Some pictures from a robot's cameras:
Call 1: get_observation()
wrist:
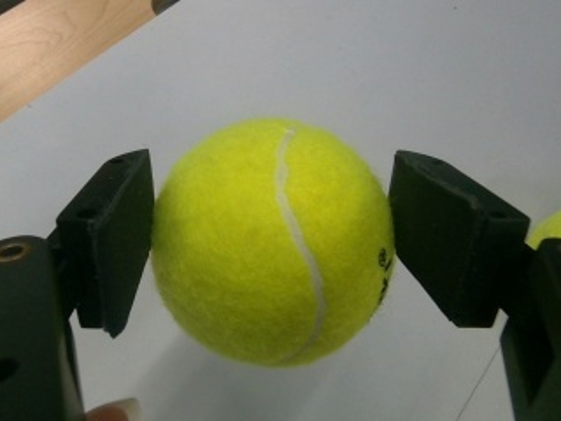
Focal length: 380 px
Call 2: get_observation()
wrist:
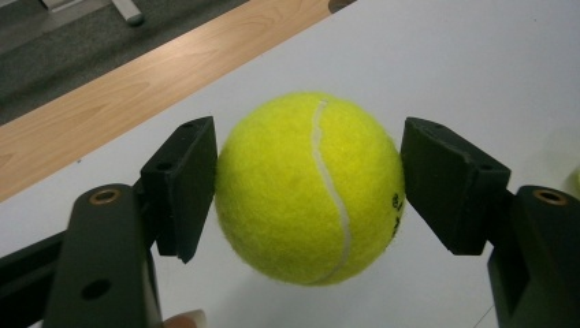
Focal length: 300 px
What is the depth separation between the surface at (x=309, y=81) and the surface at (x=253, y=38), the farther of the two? 5.4 cm
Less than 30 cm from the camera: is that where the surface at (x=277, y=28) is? no
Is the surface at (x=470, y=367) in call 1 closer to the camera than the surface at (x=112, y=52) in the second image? yes
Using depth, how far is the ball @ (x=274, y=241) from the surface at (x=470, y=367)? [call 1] 18.6 cm
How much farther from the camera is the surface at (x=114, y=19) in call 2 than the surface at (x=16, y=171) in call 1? 107.4 cm
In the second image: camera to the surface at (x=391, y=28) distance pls 33.4 cm
